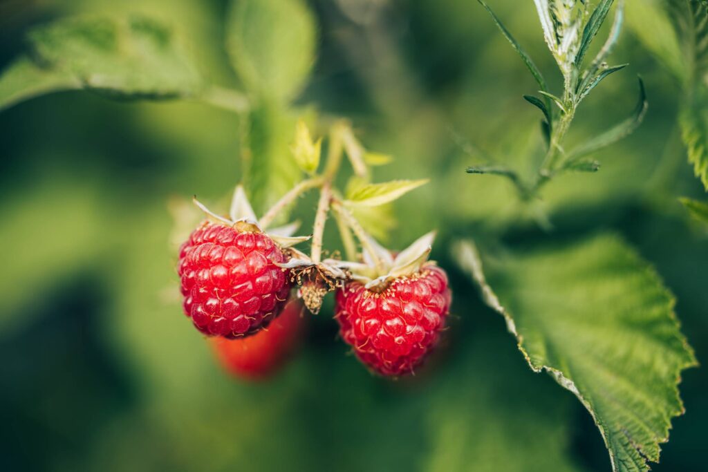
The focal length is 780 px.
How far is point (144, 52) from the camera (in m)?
0.161
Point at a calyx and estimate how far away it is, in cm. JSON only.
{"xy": [251, 220], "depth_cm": 12.8}
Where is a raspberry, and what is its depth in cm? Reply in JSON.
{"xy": [231, 280], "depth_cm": 12.4}
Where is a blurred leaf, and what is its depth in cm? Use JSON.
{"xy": [118, 56], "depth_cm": 15.7}
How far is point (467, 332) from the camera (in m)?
0.166
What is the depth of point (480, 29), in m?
0.212
